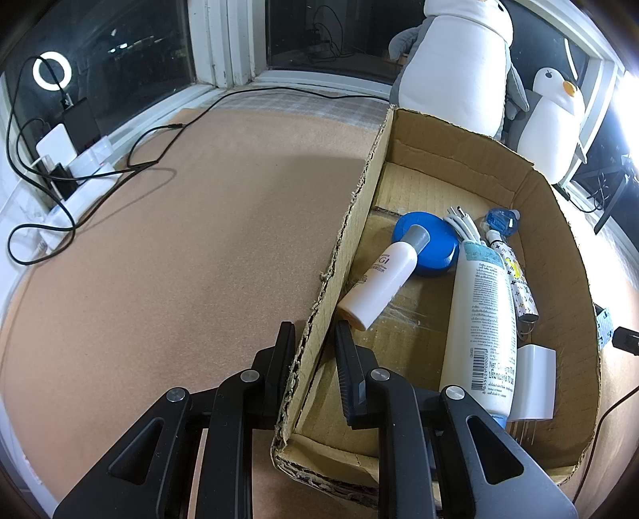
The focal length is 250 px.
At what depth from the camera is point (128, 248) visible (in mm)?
165

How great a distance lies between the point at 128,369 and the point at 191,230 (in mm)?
115

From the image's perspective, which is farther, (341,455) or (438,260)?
(438,260)

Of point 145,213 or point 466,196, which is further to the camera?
point 466,196

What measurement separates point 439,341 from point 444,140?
0.184 meters

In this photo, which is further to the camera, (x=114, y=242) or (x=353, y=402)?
(x=114, y=242)

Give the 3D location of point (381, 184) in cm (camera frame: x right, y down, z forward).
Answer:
(5.8, -7.2, 20.2)

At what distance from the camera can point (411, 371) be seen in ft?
0.395

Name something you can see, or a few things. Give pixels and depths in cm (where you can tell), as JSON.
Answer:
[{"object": "small white bottle", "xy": [380, 288], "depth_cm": 12.2}, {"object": "white lotion bottle", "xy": [483, 319], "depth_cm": 10.6}, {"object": "blue lid", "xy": [435, 248], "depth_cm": 15.0}, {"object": "cardboard box", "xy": [559, 223]}, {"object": "white charger", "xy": [535, 379]}]

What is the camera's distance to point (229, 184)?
0.206 m

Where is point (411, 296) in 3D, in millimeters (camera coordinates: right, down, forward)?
(61, 19, 146)

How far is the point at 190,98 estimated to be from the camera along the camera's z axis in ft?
1.122

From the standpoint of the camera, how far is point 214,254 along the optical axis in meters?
0.164

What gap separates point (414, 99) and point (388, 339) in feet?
1.029

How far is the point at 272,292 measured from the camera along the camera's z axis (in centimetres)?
15.1

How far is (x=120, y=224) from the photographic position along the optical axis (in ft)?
0.589

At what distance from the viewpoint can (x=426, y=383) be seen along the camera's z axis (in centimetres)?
11.6

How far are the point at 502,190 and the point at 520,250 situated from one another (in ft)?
0.231
